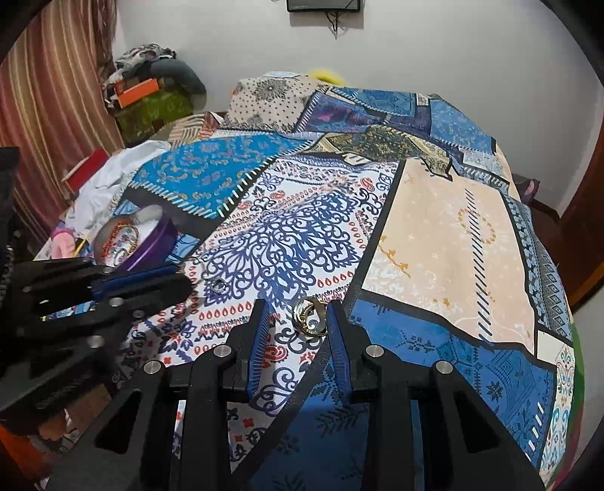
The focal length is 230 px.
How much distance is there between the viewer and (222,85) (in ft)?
4.205

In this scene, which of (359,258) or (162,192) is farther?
(162,192)

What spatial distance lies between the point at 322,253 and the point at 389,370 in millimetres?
95

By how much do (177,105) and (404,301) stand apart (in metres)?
1.795

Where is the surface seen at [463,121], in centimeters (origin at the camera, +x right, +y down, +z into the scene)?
(47.2, -35.9, 44.8)

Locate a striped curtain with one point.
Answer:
(49, 94)

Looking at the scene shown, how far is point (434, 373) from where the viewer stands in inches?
2.42

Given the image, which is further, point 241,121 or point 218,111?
point 218,111

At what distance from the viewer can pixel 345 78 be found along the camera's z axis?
1.071 meters

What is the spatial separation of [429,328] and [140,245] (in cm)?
23.3

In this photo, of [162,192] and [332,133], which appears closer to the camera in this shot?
[162,192]

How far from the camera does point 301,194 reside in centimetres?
25.3

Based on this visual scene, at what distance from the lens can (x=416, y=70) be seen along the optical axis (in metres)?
0.868

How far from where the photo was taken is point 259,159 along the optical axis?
12.37 inches

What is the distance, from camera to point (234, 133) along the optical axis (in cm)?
52.3

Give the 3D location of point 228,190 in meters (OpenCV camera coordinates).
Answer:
(-0.081, -0.073, 0.270)

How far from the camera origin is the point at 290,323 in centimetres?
12.5

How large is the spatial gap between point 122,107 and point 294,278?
1626mm
